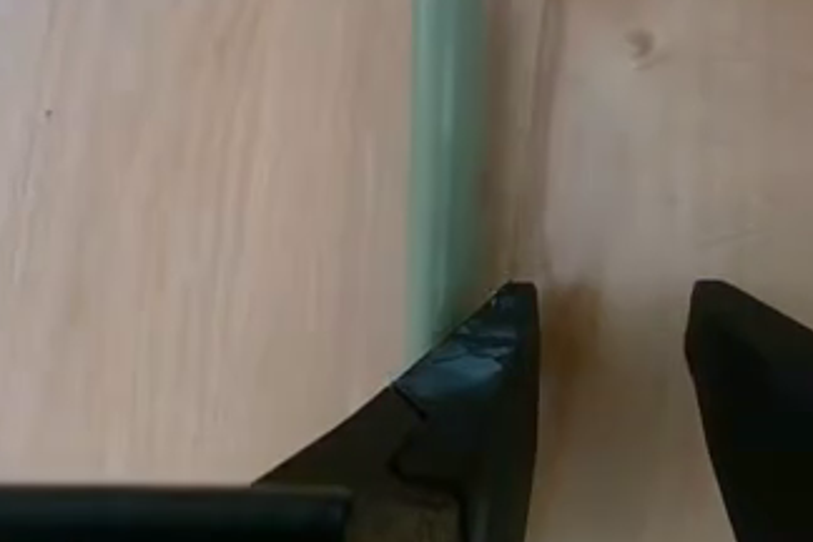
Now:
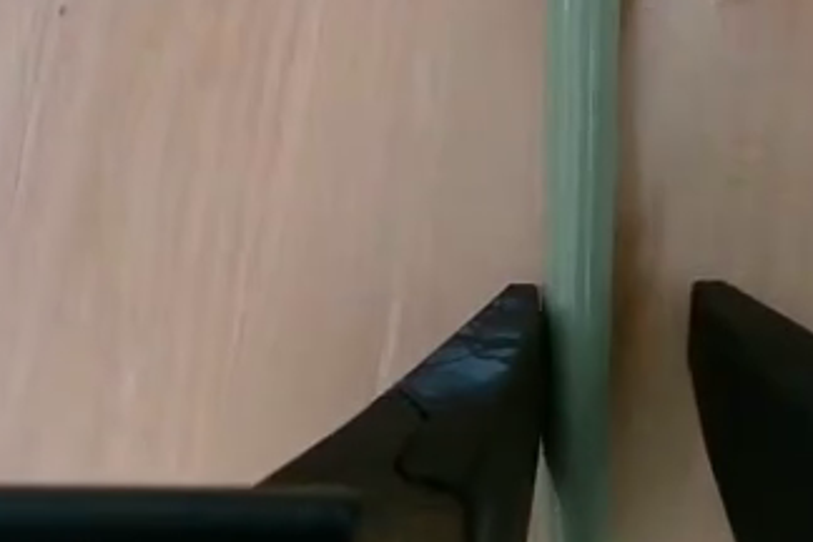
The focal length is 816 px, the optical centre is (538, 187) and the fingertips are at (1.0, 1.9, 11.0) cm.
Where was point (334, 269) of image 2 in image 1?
[296, 335]
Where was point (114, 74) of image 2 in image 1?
[95, 167]
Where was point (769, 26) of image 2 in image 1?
[687, 83]
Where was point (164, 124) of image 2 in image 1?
[140, 209]
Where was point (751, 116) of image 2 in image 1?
[678, 168]
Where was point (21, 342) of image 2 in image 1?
[18, 418]
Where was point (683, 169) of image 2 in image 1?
[618, 221]
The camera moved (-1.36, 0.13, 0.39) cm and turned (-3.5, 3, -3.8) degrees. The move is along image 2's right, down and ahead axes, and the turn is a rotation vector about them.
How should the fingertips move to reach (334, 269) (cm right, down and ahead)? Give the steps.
Match in image 1: (296, 335)
Lens distortion: small
With the camera's turn undone = (296, 335) rotated by (3.5, -3, 3.8) degrees = (243, 268)
Parallax in x = 243 − 334 = -91 px
Pixels from centre = 243 − 538 = -295 px
Depth = (focal length × move right − pixels from centre × move ahead) / parallax = (816 × (-1.36) − (-295) × 0.39) / (-91) = (-1109.76 − (-115.05)) / (-91) = -994.71 / (-91) = 10.9 cm
Right of the camera = (x − centre x) × depth / focal length = (334 − 538) × 10.9 / 816 = -2.7 cm
Down from the camera = (y − centre y) × depth / focal length = (269 − 187) × 10.9 / 816 = 1.1 cm
From the fingertips = (right, down, depth) − fingertips = (-2.7, 1.1, 10.9) − (1.0, 1.9, 11.0) = (-3.7, -0.8, -0.1) cm
Between the fingers? maybe
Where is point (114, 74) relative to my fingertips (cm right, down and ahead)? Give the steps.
Match in image 1: (95, 167)
Lens distortion: small
With the camera's turn undone = (95, 167) rotated by (3.5, -3, 3.8) degrees = (40, 84)
Parallax in x = 40 − 114 = -74 px
Pixels from centre = 40 − 538 = -498 px
Depth = (focal length × move right − pixels from centre × move ahead) / parallax = (816 × (-1.36) − (-498) × 0.39) / (-74) = (-1109.76 − (-194.22)) / (-74) = -915.54 / (-74) = 12.4 cm
Right of the camera = (x − centre x) × depth / focal length = (114 − 538) × 12.4 / 816 = -6.4 cm
Down from the camera = (y − centre y) × depth / focal length = (74 − 187) × 12.4 / 816 = -1.7 cm
From the fingertips = (right, down, depth) − fingertips = (-6.4, -1.7, 12.4) − (1.0, 1.9, 11.0) = (-7.4, -3.6, 1.4) cm
Between the fingers? no
